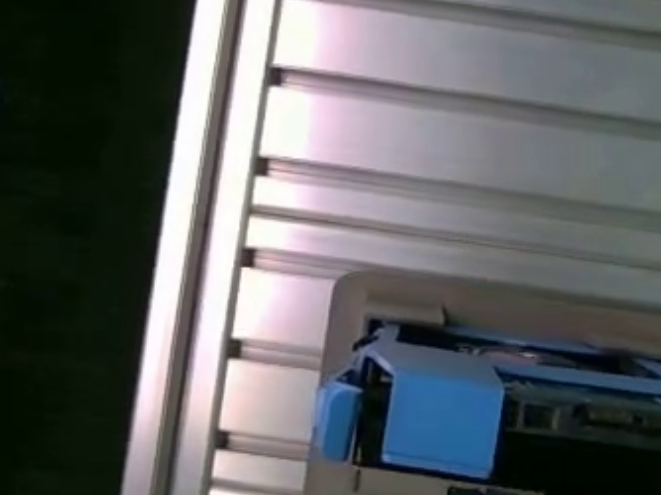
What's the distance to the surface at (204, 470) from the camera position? 350 mm
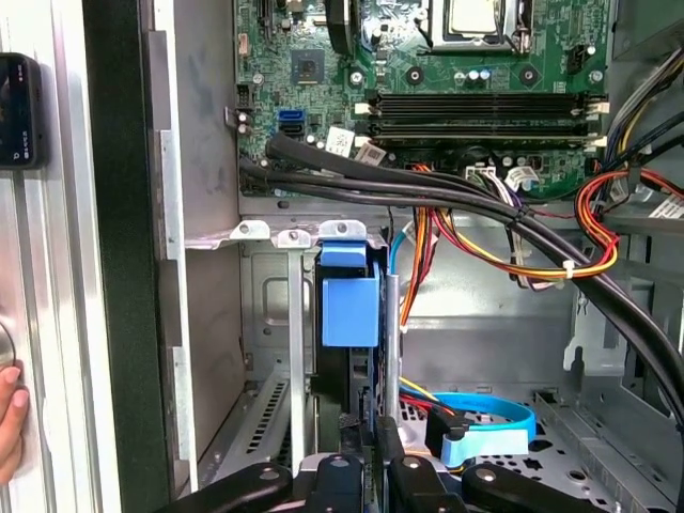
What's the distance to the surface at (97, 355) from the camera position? 333 mm
